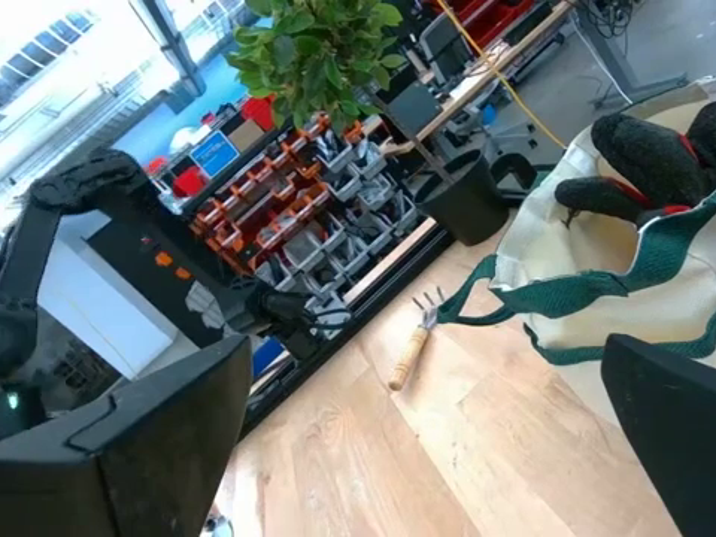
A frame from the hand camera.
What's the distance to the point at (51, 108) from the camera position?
384.5 centimetres
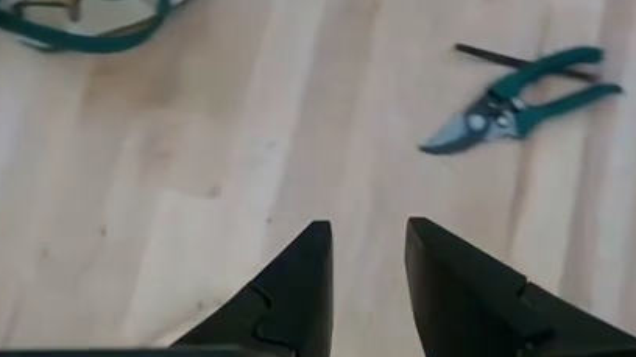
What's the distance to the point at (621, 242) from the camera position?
40.1 centimetres
